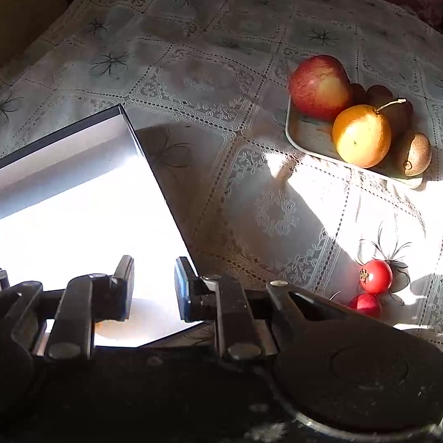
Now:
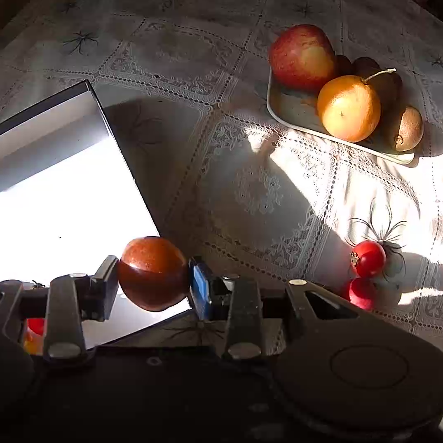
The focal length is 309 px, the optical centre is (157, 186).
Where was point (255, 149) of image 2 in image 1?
[274, 174]
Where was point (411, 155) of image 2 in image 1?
[420, 179]
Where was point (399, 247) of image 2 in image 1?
[405, 266]
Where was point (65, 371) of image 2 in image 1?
on the gripper
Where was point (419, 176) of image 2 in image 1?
[426, 199]
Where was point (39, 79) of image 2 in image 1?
[70, 99]
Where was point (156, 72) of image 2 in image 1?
[184, 98]
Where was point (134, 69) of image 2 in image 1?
[163, 95]
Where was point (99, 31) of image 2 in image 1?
[128, 54]
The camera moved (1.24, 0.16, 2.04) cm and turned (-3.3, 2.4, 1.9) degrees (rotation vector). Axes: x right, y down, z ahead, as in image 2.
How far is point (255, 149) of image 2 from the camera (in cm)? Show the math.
Same point in image 1: (274, 174)
Lens distortion: too large to triangulate
Depth by eye ≈ 26.1 cm
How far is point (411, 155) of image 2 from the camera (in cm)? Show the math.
Same point in image 1: (420, 179)
Lens distortion: too large to triangulate
Depth by eye ≈ 25.0 cm
